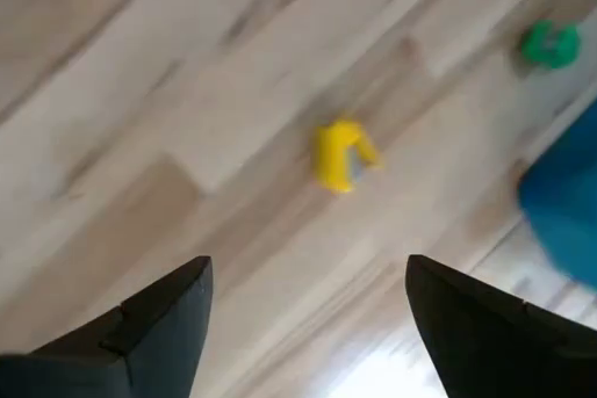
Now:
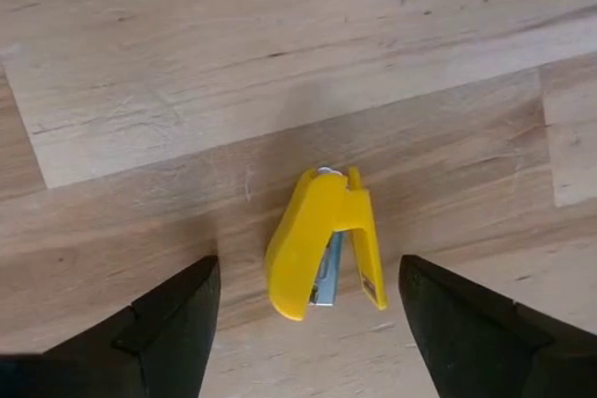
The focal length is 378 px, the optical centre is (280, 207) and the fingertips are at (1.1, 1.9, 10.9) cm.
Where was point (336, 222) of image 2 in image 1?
[347, 140]
